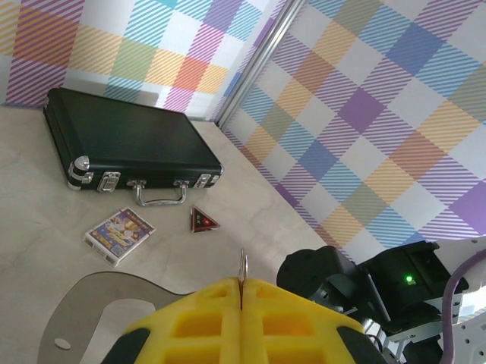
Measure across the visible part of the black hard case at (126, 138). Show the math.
Actual size ≈ 29.2 cm
Opposite edges: (53, 138), (201, 138)
Size in pixels = 201 − 53 = 148 px
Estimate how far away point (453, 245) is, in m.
0.316
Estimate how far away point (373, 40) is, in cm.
73.9
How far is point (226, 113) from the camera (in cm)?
99.5
